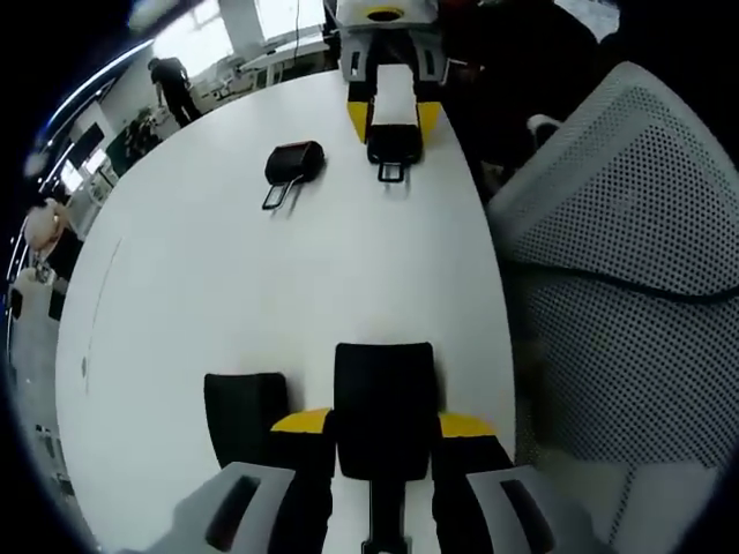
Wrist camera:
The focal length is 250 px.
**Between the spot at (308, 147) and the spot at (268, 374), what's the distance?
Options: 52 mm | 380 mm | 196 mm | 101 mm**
196 mm

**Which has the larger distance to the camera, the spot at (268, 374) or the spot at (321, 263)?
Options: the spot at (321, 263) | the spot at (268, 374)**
the spot at (321, 263)

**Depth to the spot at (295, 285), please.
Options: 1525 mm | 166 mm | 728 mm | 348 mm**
166 mm

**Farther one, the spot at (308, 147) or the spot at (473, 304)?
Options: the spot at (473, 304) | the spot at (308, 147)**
the spot at (308, 147)

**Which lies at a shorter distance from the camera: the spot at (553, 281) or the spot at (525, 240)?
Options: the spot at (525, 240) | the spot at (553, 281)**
the spot at (553, 281)

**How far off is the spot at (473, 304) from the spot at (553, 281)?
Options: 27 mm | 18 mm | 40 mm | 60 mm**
60 mm

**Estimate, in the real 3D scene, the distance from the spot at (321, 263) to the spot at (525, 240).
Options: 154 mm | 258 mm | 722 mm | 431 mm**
154 mm

